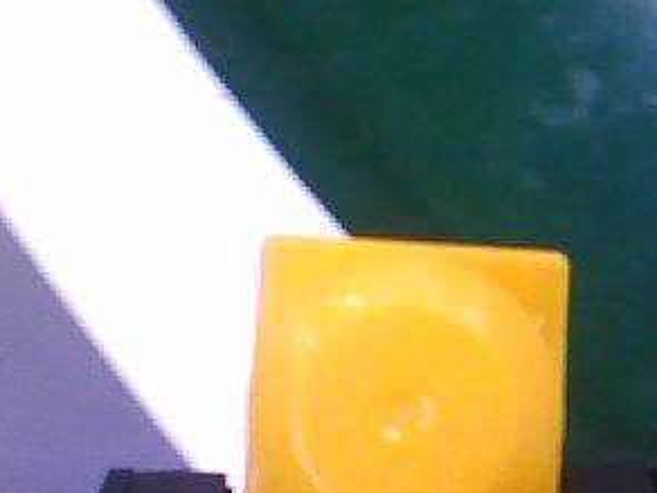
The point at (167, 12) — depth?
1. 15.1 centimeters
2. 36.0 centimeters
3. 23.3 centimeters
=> 2
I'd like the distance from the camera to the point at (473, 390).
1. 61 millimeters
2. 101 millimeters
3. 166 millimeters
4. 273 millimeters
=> 2
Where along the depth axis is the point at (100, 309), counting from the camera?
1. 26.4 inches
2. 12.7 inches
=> 2
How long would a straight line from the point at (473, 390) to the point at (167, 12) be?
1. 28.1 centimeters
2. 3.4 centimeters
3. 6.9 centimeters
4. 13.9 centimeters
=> 1
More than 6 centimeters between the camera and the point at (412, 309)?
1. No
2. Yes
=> 2
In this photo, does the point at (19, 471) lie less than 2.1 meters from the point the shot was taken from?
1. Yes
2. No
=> 1
